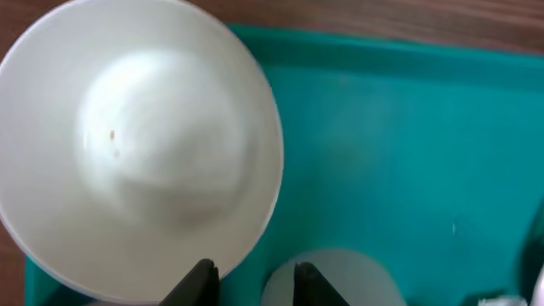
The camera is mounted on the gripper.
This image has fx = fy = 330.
Q: The white bowl near (x=132, y=148) is how far from the camera? A rough figure will do.
A: 170 mm
Q: What's the camera depth reading for the teal tray near (x=420, y=148)? A rough figure will do.
A: 172 mm
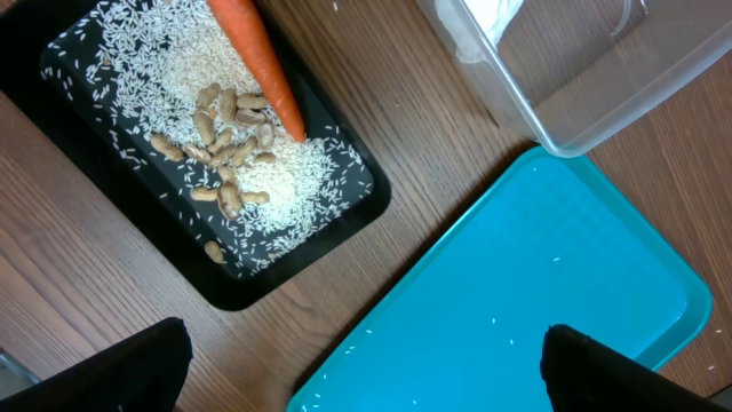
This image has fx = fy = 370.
Q: Pixel (x=618, y=247) is how far from the camera? A rough figure will do.
A: 386 mm
Q: What's the camera depth reading for the black tray near (x=357, y=208)? A rough figure will do.
A: 347 mm
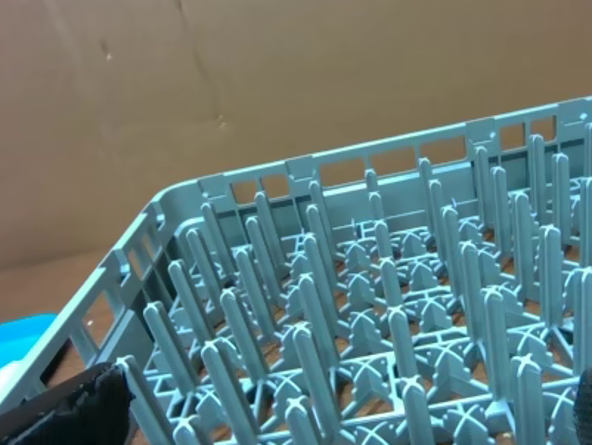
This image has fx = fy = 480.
Q: Pixel (x=402, y=37) is how far from the camera? A rough figure will do.
A: 534 mm
Q: What's the camera depth reading for pixel (x=402, y=422)? A rough figure will do.
A: 281 mm
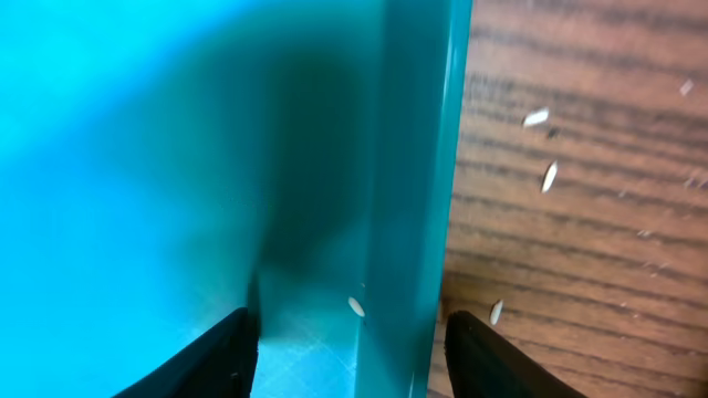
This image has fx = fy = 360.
Q: The flat teal tray near (x=134, y=166) is how far from the camera? A rough figure will do.
A: 95 mm
Q: What's the camera depth reading for pixel (x=72, y=40)? A rough figure will do.
A: 88 mm
